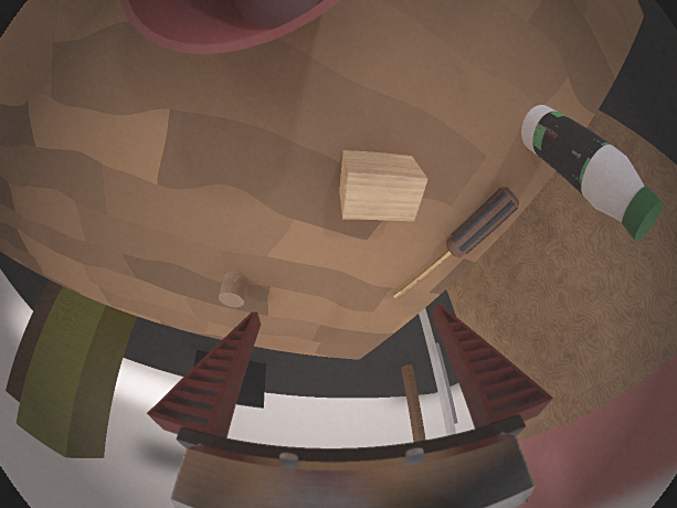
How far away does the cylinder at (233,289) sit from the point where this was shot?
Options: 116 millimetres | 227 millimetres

227 millimetres

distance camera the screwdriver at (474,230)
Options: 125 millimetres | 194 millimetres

194 millimetres

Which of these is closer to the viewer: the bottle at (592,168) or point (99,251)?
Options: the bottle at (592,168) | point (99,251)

the bottle at (592,168)

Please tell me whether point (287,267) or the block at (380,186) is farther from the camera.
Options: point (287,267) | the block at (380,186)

point (287,267)

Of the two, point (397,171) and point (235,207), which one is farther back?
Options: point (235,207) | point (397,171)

point (235,207)

